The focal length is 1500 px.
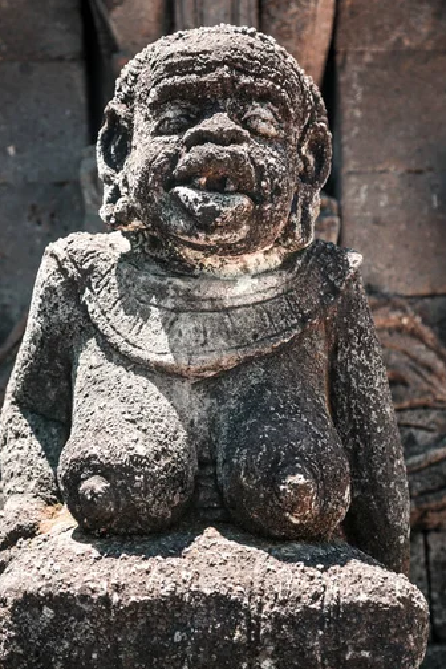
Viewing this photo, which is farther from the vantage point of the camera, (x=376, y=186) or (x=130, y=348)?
(x=376, y=186)

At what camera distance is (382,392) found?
4046 mm

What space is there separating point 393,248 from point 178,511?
2.36 m

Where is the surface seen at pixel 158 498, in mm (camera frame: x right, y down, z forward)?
(-157, 400, 3654)

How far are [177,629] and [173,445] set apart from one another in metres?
0.49

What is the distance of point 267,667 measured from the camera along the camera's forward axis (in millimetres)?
3447

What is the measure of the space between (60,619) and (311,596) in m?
0.58

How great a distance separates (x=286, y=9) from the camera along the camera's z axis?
5.62 meters

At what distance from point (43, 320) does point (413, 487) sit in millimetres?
2024

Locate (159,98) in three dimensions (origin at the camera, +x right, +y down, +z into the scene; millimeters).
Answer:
(-159, -593, 3788)

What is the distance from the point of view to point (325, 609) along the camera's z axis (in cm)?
343

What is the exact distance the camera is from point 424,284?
228 inches

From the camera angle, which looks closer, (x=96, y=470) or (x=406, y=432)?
(x=96, y=470)

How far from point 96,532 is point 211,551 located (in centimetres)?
30

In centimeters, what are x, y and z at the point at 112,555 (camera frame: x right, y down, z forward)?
(-26, 52, 355)

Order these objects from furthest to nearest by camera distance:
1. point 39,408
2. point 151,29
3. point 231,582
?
point 151,29, point 39,408, point 231,582

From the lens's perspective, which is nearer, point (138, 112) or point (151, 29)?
point (138, 112)

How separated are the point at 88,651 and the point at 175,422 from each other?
24.8 inches

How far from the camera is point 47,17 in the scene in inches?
230

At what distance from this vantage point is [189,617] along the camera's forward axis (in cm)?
344

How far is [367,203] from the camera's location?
19.0 feet

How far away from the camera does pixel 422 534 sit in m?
5.67

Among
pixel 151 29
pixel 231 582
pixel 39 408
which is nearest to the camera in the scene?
pixel 231 582
